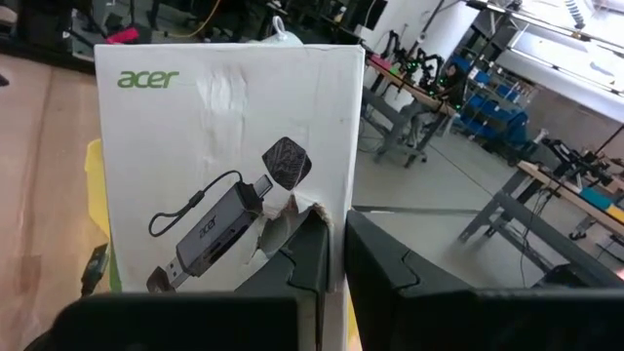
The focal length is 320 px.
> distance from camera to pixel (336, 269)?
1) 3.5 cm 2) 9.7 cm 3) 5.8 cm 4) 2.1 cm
2
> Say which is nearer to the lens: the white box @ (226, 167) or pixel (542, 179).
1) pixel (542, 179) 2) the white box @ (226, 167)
2
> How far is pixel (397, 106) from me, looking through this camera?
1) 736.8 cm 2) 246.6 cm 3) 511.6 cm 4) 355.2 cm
4
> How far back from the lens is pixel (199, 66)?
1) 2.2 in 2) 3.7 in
2
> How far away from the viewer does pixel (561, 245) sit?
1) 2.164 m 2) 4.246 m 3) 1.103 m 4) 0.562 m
1
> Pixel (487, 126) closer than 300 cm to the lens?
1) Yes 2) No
2
